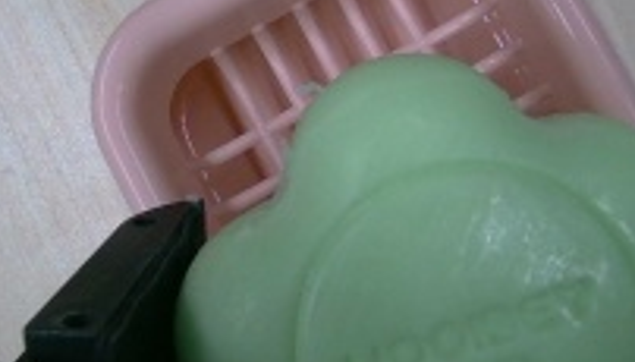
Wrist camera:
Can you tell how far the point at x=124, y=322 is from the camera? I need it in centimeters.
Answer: 7.0 centimeters
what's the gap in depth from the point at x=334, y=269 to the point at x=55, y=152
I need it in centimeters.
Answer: 8.2 centimeters
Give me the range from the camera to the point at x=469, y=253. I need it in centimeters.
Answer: 6.8 centimeters
